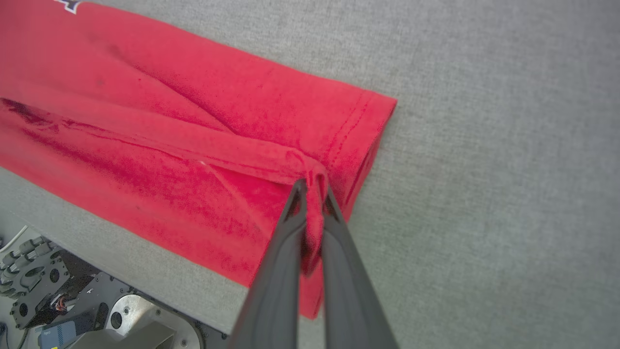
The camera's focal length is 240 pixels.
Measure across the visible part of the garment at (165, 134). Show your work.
Real size ~ 14.0 cm
Endpoints: (130, 230), (202, 38)
Size in pixels = sqrt((202 - 130)**2 + (230 - 38)**2) = 205 px
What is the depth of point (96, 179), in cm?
15.8
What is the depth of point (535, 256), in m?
0.117
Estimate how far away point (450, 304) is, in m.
0.124
